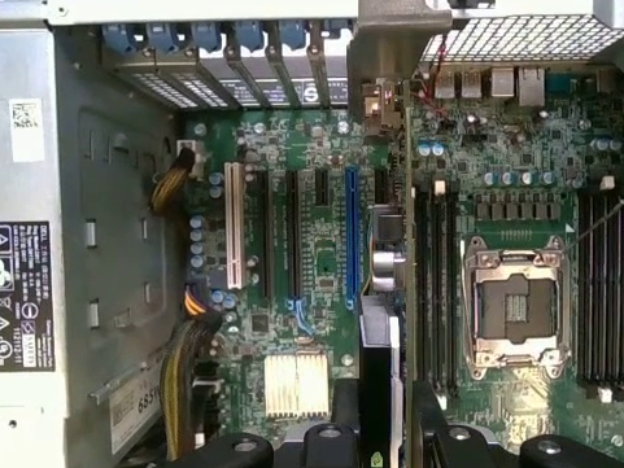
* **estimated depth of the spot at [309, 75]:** 11.2 in
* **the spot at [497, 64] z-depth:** 12.2 in
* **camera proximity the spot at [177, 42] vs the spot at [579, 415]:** The spot at [177, 42]
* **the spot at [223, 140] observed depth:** 14.2 in
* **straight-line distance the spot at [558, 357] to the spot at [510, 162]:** 5.6 in
